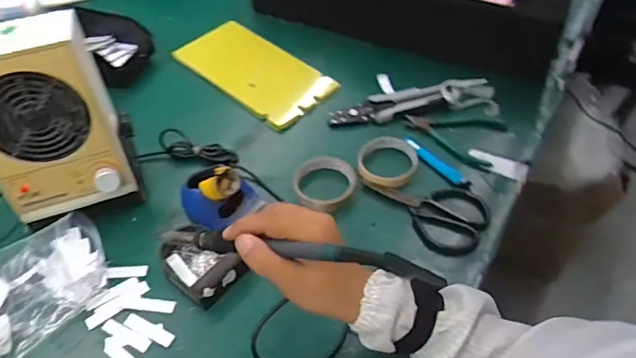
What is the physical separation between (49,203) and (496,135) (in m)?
0.611

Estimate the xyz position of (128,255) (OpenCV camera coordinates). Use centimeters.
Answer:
(-23.7, 9.6, 65.4)

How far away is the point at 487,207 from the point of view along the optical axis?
68.6cm

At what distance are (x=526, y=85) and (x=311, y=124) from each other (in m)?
0.343

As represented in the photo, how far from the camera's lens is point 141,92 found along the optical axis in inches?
35.08

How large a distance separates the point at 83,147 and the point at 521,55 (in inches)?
24.69

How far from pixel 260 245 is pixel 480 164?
1.400 feet

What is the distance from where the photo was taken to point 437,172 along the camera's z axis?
0.731 meters

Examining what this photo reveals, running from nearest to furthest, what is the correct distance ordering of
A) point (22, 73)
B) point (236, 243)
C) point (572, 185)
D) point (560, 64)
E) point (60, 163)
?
1. point (236, 243)
2. point (22, 73)
3. point (60, 163)
4. point (560, 64)
5. point (572, 185)

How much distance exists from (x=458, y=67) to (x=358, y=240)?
40.7 centimetres

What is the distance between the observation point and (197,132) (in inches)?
32.87

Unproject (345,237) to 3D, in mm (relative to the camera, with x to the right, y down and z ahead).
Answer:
(37, 76, 675)

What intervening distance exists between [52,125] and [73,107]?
0.101ft

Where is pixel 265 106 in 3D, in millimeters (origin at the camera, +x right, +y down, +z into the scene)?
(-89, -123, 890)

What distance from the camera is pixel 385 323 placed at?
43.6 centimetres

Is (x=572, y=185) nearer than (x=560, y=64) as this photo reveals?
No

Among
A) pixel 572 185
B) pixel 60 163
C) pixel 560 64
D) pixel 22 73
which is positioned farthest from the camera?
pixel 572 185

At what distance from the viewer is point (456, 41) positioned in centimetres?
88.2

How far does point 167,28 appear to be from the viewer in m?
1.006

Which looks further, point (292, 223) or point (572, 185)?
point (572, 185)

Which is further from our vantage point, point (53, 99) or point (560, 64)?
point (560, 64)

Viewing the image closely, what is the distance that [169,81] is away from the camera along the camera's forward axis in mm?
887

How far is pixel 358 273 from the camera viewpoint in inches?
17.89
